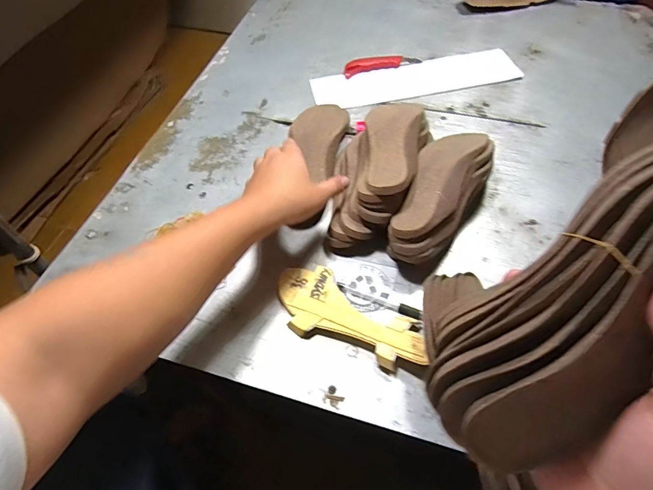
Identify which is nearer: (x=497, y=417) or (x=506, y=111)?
(x=497, y=417)

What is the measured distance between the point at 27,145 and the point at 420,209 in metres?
1.21

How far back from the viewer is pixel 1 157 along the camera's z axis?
112.8cm

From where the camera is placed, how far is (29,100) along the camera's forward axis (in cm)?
114.0

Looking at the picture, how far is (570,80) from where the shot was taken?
2.524 feet

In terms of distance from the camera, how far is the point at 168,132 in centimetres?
75.5

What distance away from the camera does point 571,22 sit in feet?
2.92

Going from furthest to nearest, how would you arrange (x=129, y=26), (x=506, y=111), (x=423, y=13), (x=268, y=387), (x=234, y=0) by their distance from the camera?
1. (x=234, y=0)
2. (x=129, y=26)
3. (x=423, y=13)
4. (x=506, y=111)
5. (x=268, y=387)

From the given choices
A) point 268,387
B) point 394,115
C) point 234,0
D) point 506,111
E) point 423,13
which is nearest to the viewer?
point 268,387

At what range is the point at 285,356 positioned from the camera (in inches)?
20.12

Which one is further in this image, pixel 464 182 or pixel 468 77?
pixel 468 77

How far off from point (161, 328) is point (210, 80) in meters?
0.64

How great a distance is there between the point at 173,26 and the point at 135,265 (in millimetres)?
1751

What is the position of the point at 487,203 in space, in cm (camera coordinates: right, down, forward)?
(24.7, -6.4, 62.8)

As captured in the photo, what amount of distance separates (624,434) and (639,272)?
8.2 cm

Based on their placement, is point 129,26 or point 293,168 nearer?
point 293,168

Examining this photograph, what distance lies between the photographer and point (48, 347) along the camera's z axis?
290 millimetres

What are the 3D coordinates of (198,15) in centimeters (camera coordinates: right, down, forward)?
(-53.2, -95.8, 170.7)

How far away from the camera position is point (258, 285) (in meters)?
0.56

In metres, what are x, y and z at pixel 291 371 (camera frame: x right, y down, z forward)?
(-0.043, 0.154, 0.498)

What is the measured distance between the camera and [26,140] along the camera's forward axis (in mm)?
1176

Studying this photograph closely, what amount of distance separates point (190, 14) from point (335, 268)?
1.61 meters

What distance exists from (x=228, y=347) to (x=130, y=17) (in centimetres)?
130.6
